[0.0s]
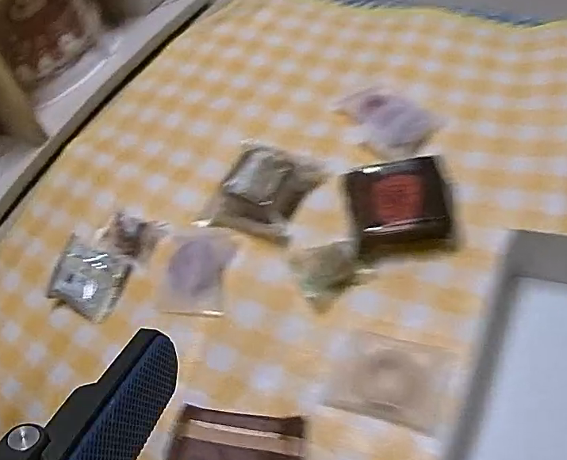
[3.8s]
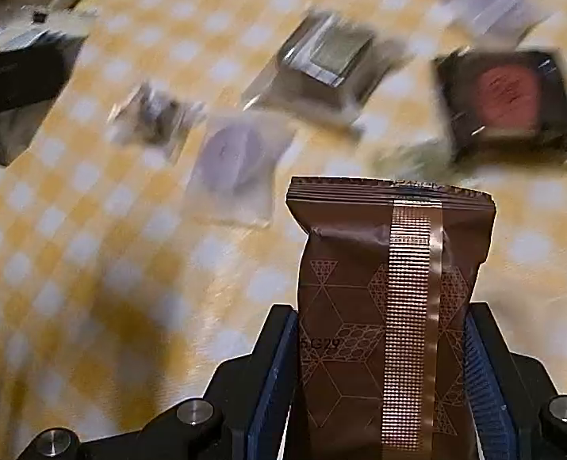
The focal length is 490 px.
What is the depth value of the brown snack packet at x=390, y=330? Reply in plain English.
Relative to the camera, the brown snack packet at x=390, y=330 sits at a depth of 10.3 cm.
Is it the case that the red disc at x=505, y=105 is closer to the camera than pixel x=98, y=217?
yes
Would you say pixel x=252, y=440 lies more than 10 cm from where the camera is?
no
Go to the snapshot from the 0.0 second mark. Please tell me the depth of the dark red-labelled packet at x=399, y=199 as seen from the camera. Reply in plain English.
Looking through the camera, the dark red-labelled packet at x=399, y=199 is about 34.6 cm away.
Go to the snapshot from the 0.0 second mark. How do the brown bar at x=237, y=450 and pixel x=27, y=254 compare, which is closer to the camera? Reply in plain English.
Measured from the camera, the closer of the brown bar at x=237, y=450 and pixel x=27, y=254 is the brown bar at x=237, y=450.
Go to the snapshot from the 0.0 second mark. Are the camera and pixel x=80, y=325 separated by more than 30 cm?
yes
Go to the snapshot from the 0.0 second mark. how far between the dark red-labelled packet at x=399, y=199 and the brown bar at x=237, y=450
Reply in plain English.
In the real scene, the dark red-labelled packet at x=399, y=199 and the brown bar at x=237, y=450 are separated by 20.7 cm, point to point.
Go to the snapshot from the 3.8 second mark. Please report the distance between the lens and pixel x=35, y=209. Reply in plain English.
The camera is separated from pixel x=35, y=209 by 30.1 cm.
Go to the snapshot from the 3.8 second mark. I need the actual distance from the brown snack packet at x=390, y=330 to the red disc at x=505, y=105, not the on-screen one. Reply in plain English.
Going straight from the brown snack packet at x=390, y=330 to the red disc at x=505, y=105 covers 19.4 cm.
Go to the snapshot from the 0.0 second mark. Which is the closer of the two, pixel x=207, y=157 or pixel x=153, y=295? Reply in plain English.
For pixel x=207, y=157 versus pixel x=153, y=295, closer to the camera is pixel x=153, y=295.
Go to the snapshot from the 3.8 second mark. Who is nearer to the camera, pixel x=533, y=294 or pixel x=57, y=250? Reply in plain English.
Of the two, pixel x=533, y=294 and pixel x=57, y=250, the one nearest the camera is pixel x=533, y=294.
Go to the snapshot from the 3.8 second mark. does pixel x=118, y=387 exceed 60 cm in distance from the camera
no
